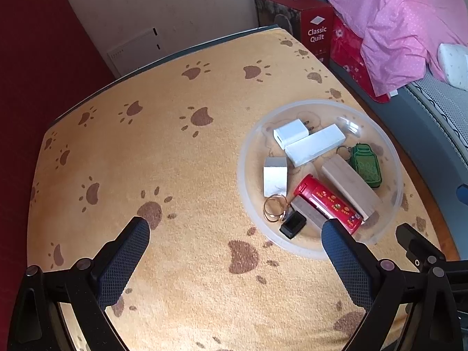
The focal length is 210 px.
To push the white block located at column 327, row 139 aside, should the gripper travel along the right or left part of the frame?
right

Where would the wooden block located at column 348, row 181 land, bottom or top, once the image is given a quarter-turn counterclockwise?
top

